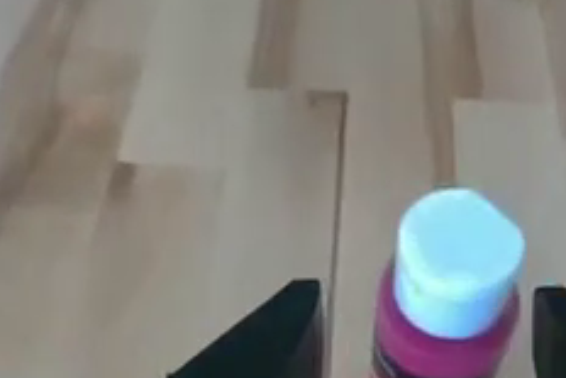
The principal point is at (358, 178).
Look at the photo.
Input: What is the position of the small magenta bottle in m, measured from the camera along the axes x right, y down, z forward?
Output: 0.019, 0.030, 0.171
